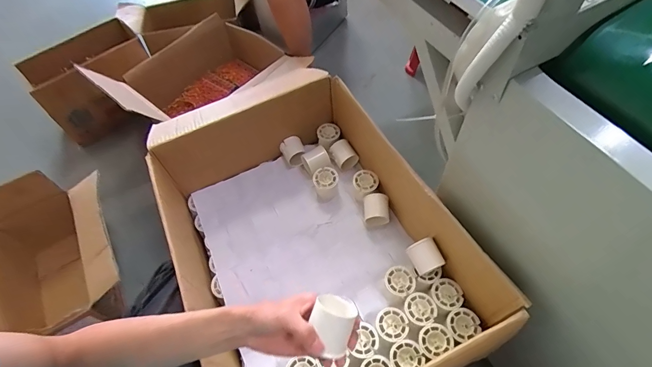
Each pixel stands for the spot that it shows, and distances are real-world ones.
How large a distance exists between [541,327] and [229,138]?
78.0 centimetres

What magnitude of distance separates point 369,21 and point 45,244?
1436 mm

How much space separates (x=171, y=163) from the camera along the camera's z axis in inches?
30.12

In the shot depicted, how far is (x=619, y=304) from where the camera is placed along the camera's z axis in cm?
68.7

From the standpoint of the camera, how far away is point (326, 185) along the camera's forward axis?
778 mm

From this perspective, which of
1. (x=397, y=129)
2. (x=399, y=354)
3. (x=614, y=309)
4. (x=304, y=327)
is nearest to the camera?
(x=304, y=327)

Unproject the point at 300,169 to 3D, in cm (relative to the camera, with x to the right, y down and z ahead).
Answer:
(-6.1, -3.4, 86.4)

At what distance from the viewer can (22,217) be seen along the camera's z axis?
95.8cm

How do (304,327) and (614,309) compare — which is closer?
(304,327)

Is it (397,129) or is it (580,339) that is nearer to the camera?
(580,339)

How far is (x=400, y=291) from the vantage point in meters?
0.648

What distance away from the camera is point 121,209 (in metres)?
1.204

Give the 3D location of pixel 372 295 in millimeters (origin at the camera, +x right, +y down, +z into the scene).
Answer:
(90, 216, 686)

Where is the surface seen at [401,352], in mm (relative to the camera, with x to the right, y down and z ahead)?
(126, 280, 590)

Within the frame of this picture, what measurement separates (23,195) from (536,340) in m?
1.279

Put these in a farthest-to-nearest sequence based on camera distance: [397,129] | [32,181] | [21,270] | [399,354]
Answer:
[397,129], [21,270], [32,181], [399,354]

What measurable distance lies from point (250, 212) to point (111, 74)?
919 mm

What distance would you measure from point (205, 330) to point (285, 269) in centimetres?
28.6

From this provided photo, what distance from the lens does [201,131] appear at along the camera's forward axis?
727 mm

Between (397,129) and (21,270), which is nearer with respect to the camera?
(21,270)

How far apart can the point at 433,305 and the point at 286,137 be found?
488 mm

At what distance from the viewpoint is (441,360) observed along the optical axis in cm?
47.0

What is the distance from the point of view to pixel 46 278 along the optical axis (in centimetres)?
104.5
